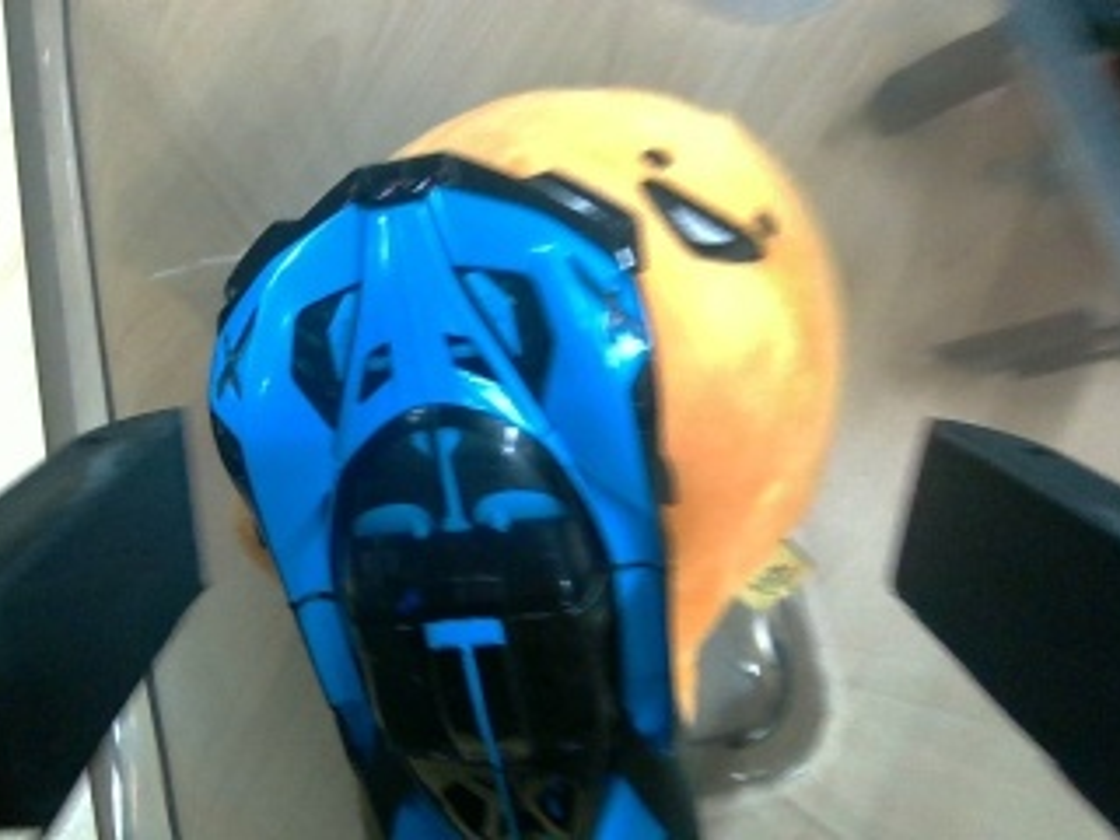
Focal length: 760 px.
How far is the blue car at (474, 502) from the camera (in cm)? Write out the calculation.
Actual size ≈ 6.2 cm
Endpoints: (260, 522), (664, 486)
Size in the image = √((664 - 260)² + (522 - 486)²) = 406 px
Depth = focal length · actual size / size in the image = 760 · 6.2 / 406 = 11.6 cm
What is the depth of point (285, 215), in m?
0.254
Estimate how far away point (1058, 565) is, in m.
0.068
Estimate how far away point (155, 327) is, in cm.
24.6
